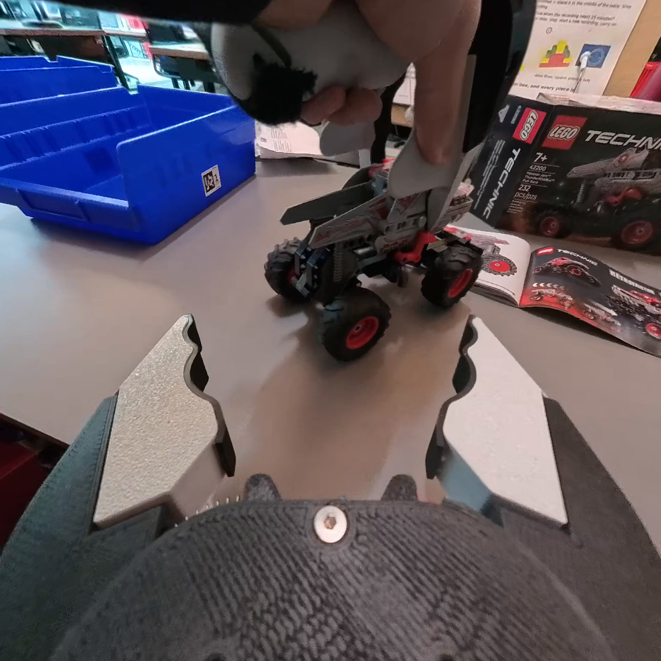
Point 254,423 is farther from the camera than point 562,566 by 13.8 cm.
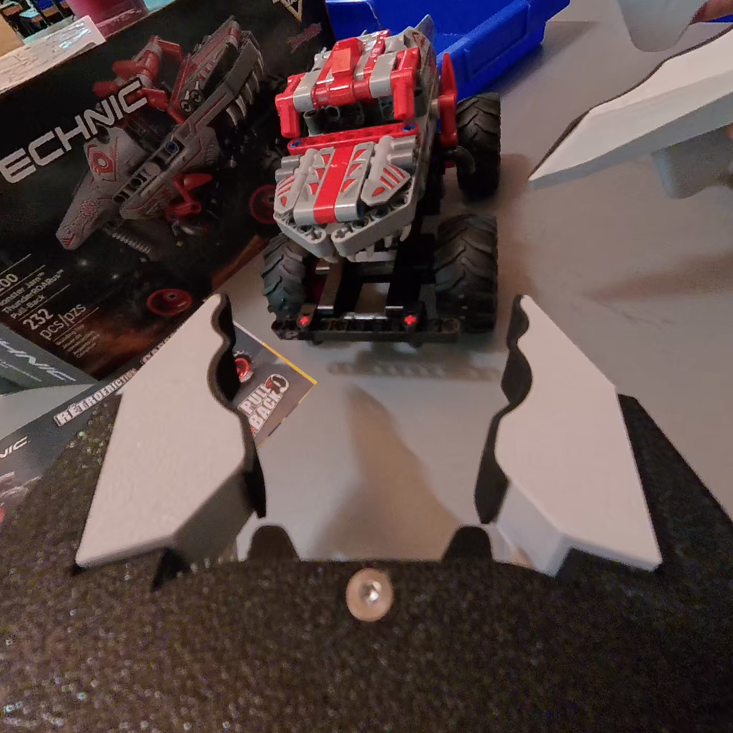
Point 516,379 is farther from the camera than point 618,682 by 5.4 cm.
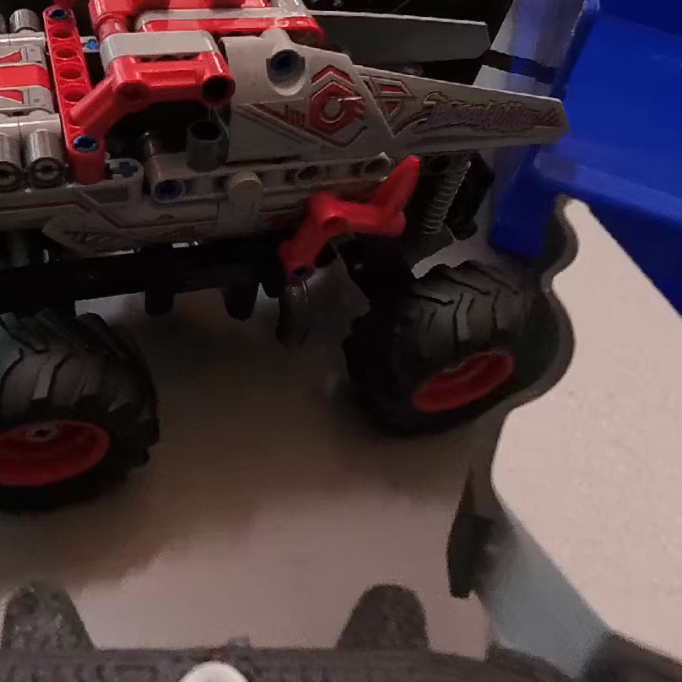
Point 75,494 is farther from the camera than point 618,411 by 8.8 cm.
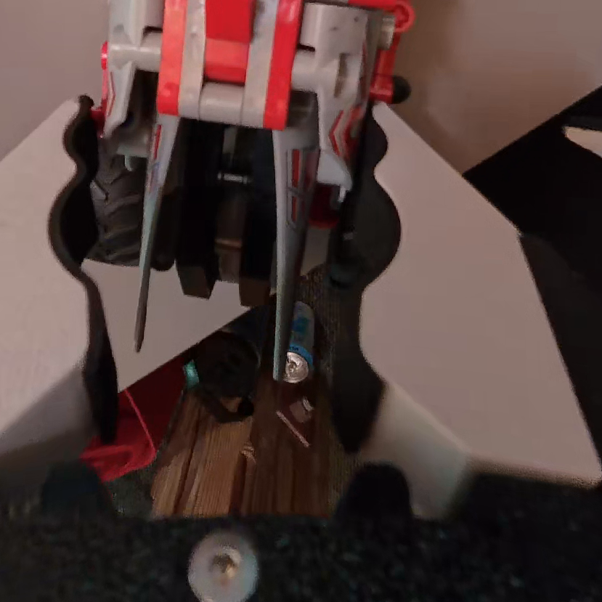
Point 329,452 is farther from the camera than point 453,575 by 94.5 cm.
